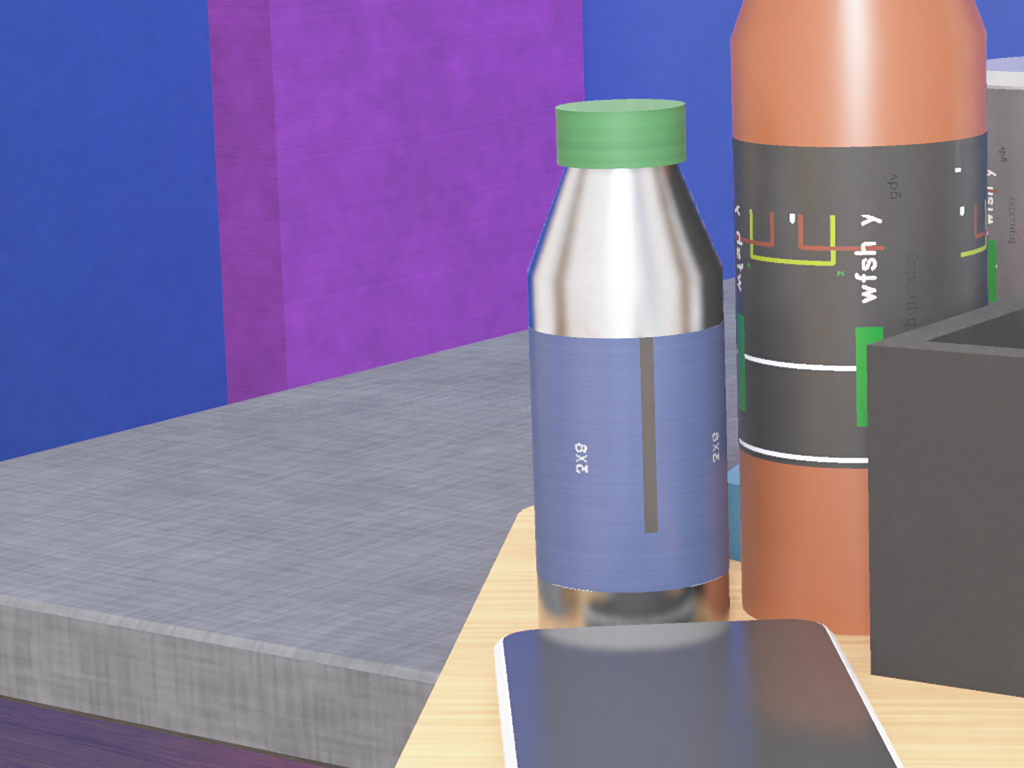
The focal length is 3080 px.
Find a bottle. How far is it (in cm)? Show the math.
Location: (627, 379)
Opposite edges: (619, 99), (635, 624)
Apparent size = sqrt((635 - 619)**2 + (624 - 99)**2) = 525 px
Actual size ~ 12.1 cm
Depth = focal length * actual size / apparent size = 3080 * 12.1 / 525 = 71.0 cm
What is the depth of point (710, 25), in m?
3.571
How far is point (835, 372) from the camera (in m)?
0.712
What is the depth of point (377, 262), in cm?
312.2
